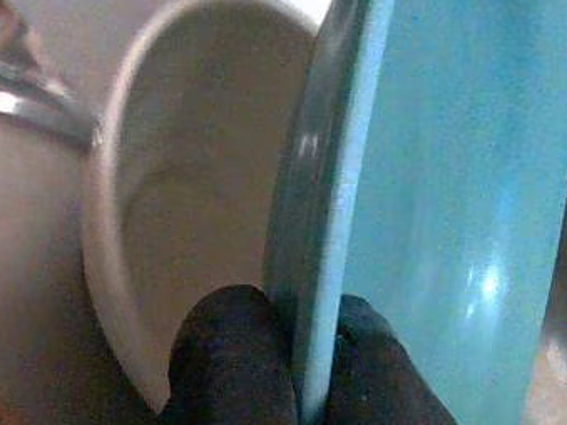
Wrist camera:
> Order the spot at pixel column 353, row 164 and the cream cup seen at column 176, row 183 by distance to the camera: which is closest?
the spot at pixel column 353, row 164
> What is the depth value of the spot at pixel column 505, row 111 (cm)?
21.0 cm
> Estimate the true distance between the spot at pixel column 34, row 34 and the cream cup seen at column 176, row 183. Report lengths in cm.
7.2 cm
> Tell me which of the spot at pixel column 34, row 34 and the spot at pixel column 5, row 357 sits nearer to the lens.
the spot at pixel column 5, row 357
> Work out how far the spot at pixel column 439, row 171 is from the camera's viewpoint. Report lengths in cm.
19.5 cm
